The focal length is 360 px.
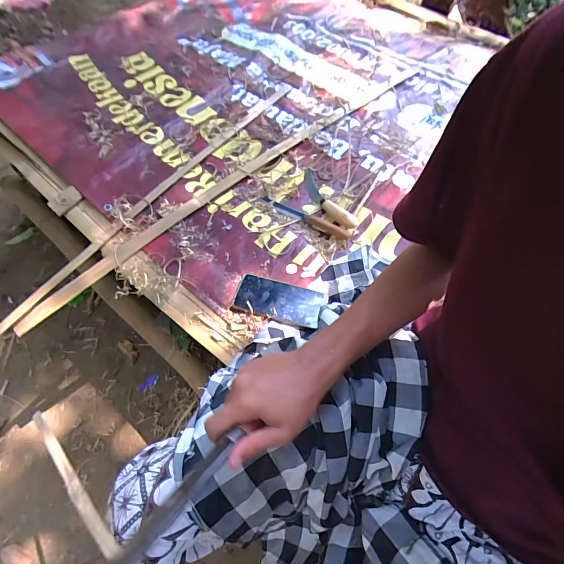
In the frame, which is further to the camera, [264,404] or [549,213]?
[264,404]

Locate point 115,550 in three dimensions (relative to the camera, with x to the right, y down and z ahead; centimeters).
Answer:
(-12.7, 20.5, 26.0)

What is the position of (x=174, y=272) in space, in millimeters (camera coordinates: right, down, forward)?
(-217, -17, 716)

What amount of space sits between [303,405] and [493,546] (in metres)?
0.26

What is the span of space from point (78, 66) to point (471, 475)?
1.36m

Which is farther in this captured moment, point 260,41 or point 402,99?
point 260,41

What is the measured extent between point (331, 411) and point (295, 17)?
4.331ft

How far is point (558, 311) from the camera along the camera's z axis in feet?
0.75

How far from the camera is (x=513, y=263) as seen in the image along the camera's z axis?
0.24 metres

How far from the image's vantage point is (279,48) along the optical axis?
112.5cm

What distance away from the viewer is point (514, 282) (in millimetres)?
246

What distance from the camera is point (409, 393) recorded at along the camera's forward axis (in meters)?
0.41

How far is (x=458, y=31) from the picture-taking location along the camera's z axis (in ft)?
3.60

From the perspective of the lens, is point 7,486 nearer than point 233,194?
No

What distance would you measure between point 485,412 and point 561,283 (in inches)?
6.60

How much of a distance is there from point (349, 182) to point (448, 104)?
37.6cm

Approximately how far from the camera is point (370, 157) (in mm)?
826

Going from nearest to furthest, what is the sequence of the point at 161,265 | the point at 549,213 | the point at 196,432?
the point at 549,213 < the point at 196,432 < the point at 161,265

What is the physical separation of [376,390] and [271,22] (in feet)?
4.43

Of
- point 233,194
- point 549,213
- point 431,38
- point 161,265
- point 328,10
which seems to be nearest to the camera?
point 549,213

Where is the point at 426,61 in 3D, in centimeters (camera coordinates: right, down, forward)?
(40.6, -61.7, 104.3)

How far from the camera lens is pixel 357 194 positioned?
0.77m

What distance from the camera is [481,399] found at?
332mm
